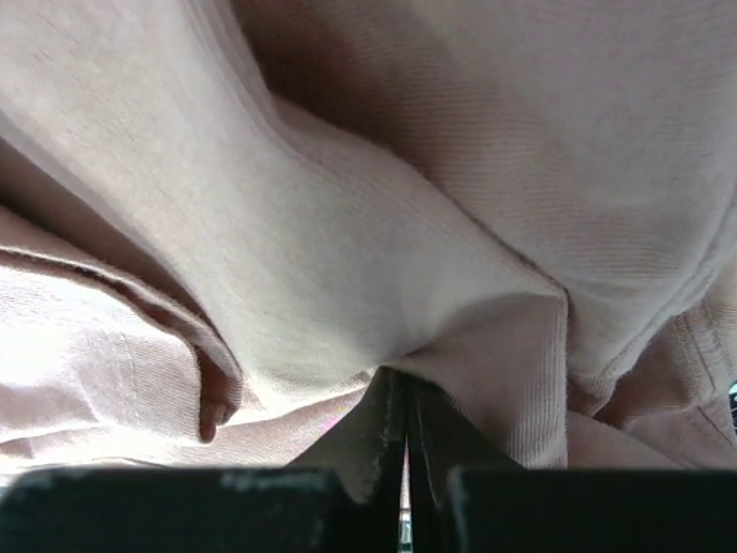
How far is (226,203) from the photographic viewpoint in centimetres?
9.7

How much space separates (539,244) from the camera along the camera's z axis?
0.296ft

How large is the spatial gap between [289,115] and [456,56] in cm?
2.5

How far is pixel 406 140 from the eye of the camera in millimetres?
86

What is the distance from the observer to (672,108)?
0.068 metres

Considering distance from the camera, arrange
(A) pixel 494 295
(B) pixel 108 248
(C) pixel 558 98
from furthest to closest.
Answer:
(B) pixel 108 248 > (A) pixel 494 295 > (C) pixel 558 98

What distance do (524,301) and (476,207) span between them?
0.87 inches

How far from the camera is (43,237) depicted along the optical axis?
0.390 feet

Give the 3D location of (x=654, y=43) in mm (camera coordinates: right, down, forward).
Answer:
(33, -27, 63)

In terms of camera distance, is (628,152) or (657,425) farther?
(657,425)

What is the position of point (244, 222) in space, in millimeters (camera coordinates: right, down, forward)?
(-21, -9, 98)

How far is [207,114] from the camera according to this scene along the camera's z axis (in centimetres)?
8.4

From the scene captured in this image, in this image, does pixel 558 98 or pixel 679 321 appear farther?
pixel 679 321

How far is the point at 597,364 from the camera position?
0.112m

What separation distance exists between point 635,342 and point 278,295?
0.069 m

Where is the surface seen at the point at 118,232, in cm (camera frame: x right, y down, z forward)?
(-4.9, -0.9, 11.8)

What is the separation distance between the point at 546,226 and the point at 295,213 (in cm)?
4.0

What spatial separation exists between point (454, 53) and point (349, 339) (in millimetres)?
62

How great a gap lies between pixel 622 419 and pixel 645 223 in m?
0.066

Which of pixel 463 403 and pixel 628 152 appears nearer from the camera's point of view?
pixel 628 152

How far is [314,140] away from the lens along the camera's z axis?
84 mm

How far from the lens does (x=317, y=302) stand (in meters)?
0.109

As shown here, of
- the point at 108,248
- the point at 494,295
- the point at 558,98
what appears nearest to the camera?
the point at 558,98
